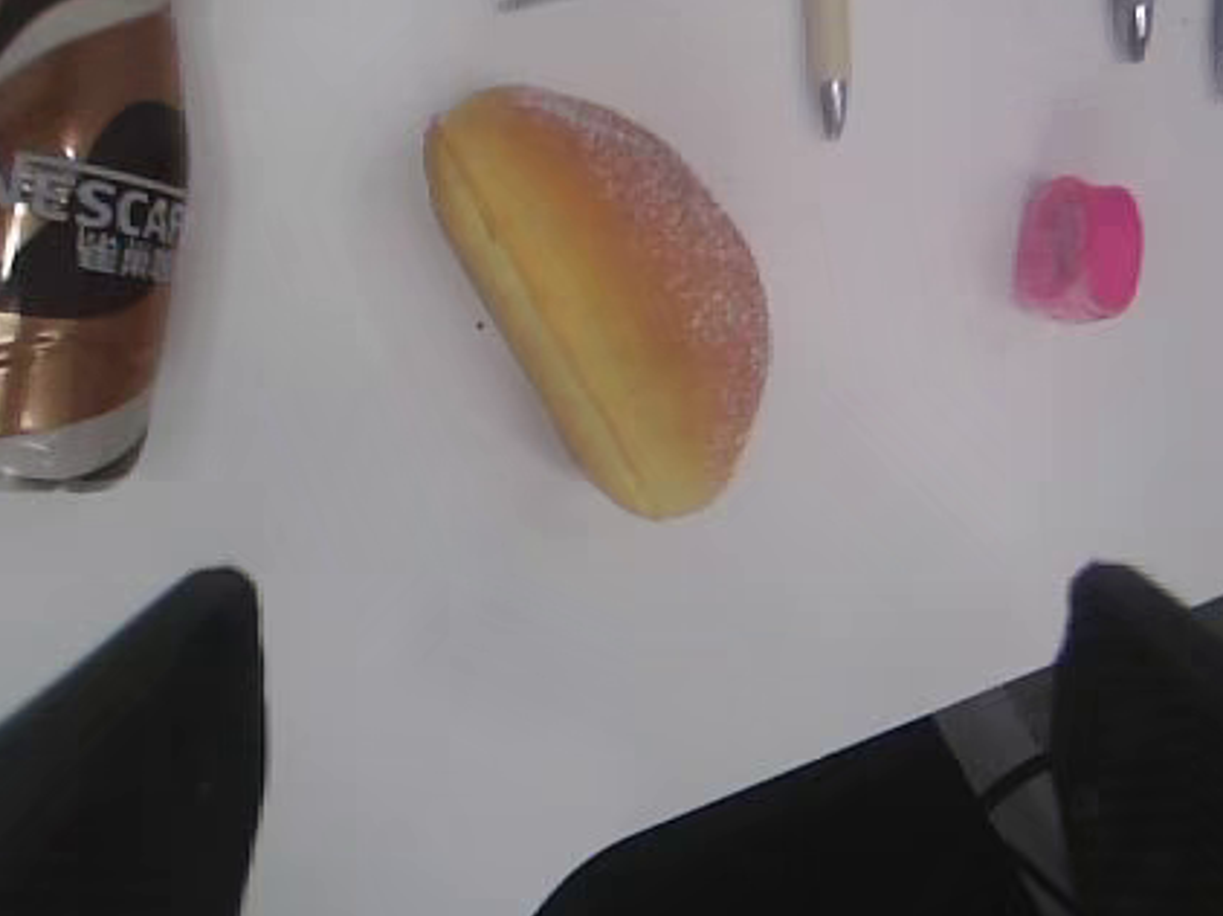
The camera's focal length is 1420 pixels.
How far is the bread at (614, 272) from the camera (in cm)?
34.1
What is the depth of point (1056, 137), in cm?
41.5
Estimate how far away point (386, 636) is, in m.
0.375
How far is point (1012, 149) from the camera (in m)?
0.412
